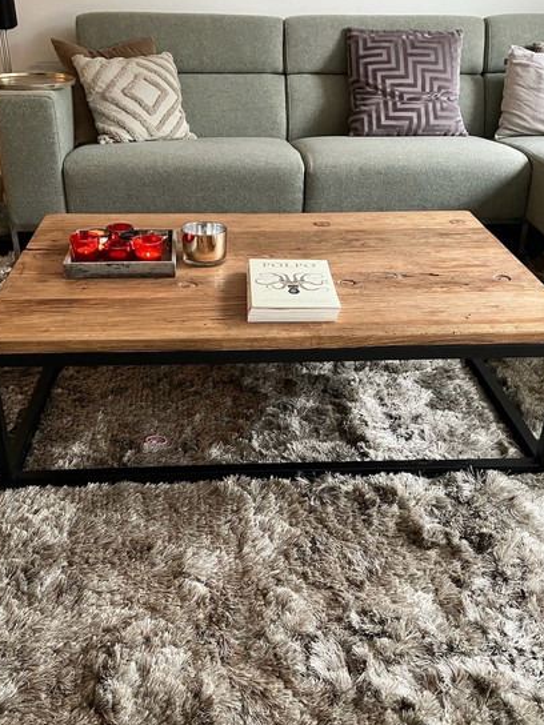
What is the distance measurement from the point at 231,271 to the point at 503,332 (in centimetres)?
63

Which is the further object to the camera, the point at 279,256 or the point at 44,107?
the point at 44,107

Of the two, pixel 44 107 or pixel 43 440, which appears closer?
pixel 43 440

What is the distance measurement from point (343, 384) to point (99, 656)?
1067 millimetres

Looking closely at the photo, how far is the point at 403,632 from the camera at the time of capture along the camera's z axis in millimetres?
1302

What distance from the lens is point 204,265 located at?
179 cm

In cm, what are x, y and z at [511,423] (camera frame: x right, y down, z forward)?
(61, 16, 191)

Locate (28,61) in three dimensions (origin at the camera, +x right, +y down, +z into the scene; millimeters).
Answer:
(-1055, -1301, 3275)

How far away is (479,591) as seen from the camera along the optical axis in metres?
1.40

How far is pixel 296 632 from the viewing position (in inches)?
51.0

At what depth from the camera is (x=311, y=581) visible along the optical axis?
1.41 metres

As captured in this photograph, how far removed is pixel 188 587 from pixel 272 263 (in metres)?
0.76

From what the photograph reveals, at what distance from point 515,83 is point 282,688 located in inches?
106

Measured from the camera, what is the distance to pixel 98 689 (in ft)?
3.82

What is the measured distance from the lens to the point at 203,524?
154cm

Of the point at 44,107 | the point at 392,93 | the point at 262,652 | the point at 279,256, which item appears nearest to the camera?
the point at 262,652

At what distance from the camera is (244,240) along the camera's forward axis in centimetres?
198

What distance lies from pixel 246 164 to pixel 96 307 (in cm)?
127

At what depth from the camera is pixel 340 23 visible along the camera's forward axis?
10.3 feet

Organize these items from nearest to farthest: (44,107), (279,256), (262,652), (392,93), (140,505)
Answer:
(262,652) < (140,505) < (279,256) < (44,107) < (392,93)

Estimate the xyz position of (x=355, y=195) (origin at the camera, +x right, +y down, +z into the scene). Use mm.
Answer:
(301, -605, 2742)

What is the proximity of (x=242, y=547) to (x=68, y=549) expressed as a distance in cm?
34

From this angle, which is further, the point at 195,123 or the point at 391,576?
the point at 195,123
